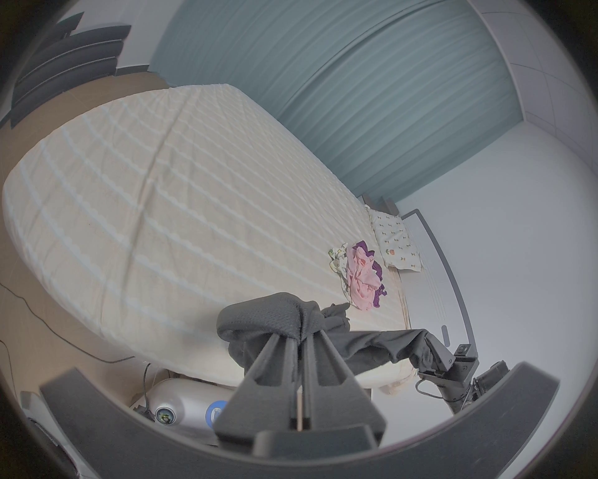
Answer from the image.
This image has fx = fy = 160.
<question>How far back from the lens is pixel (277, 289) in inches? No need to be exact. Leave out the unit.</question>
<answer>16</answer>
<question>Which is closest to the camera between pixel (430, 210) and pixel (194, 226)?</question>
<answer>pixel (194, 226)</answer>
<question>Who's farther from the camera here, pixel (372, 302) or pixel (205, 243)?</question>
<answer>pixel (372, 302)</answer>
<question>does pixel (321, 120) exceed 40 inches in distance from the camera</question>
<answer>Yes</answer>
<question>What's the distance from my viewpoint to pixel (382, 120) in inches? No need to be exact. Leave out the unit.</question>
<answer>47</answer>
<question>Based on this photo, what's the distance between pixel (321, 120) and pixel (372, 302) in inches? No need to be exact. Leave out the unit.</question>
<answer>60</answer>
